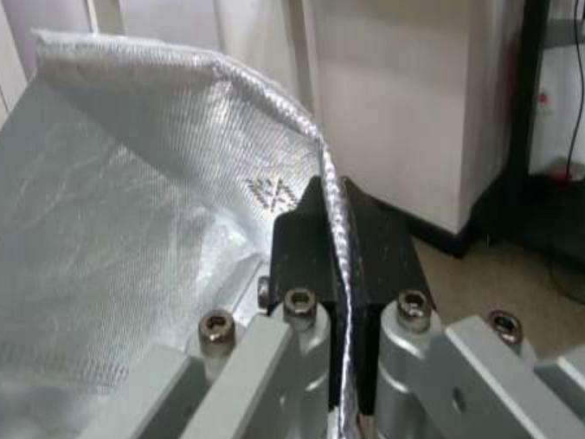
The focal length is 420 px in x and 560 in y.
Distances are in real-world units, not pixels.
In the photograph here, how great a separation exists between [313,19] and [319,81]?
0.449 ft

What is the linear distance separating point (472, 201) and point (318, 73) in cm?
50.0

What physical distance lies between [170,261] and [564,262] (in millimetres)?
1028

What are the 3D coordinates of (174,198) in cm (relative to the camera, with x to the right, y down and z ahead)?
(-5.3, -0.7, 19.1)

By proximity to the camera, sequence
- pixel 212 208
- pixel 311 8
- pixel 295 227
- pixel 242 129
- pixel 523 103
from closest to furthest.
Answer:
pixel 295 227 < pixel 242 129 < pixel 212 208 < pixel 523 103 < pixel 311 8

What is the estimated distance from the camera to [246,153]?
6.39 inches

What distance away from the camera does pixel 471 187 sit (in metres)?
1.074

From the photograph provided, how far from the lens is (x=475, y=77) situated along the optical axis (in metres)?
0.939

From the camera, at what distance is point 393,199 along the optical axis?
118.8 cm

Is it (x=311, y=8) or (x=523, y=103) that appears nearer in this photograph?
(x=523, y=103)

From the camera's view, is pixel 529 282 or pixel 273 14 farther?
pixel 273 14

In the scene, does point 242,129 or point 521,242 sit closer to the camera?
point 242,129

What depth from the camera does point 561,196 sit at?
1089 millimetres

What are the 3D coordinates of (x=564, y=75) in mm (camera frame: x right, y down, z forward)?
(646, -256, 976)

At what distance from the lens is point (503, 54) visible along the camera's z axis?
1.016 metres

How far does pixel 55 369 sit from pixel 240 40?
1332mm

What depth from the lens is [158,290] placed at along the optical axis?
202mm

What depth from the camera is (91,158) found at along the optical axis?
0.618 feet

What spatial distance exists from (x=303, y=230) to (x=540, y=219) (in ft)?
3.644

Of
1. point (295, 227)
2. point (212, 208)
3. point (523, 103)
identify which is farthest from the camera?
point (523, 103)

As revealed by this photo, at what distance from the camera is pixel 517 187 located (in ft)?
3.440

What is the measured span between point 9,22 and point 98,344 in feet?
3.163

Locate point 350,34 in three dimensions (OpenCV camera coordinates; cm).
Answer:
(15.1, -36.5, 108.9)
